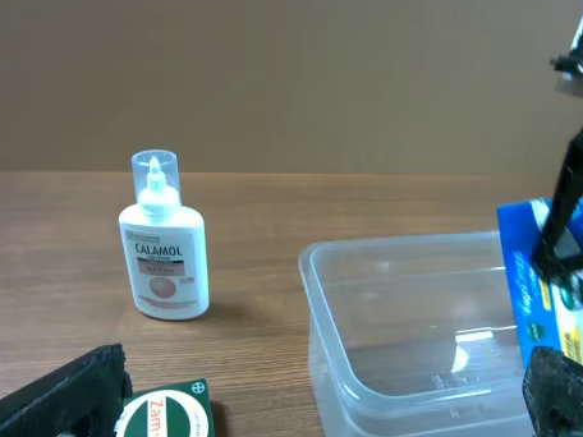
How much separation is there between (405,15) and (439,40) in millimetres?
60

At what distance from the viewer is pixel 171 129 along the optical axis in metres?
0.591

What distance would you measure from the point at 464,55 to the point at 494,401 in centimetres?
51.3

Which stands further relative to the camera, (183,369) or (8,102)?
(8,102)

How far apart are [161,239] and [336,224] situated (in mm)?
246

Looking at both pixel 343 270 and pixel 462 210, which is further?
pixel 462 210

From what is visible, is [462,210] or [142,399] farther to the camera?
[462,210]

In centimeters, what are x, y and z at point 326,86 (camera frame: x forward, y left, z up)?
(57.7, -5.0, 18.4)

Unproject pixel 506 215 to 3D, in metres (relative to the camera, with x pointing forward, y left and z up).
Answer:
(0.266, -0.144, 0.002)

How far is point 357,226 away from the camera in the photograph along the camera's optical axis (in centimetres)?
50.3

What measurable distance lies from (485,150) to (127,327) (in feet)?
1.889

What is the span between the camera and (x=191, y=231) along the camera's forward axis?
12.19 inches

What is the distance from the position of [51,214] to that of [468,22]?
58.3 cm

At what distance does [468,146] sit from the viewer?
0.643 m

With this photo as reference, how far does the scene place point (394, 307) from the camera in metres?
0.335

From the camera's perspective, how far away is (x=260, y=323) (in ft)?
1.156

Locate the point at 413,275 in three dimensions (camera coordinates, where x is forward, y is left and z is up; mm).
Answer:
(319, -96, -45)

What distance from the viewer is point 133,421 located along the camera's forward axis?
24.3cm

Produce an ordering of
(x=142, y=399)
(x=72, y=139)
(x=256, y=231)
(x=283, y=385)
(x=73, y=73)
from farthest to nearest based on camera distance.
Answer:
(x=72, y=139), (x=73, y=73), (x=256, y=231), (x=283, y=385), (x=142, y=399)

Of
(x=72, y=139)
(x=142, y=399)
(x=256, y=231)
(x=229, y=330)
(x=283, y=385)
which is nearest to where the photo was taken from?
(x=142, y=399)

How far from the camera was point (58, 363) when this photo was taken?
311 millimetres

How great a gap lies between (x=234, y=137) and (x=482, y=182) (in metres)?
0.395

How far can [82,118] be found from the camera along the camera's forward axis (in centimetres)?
57.2
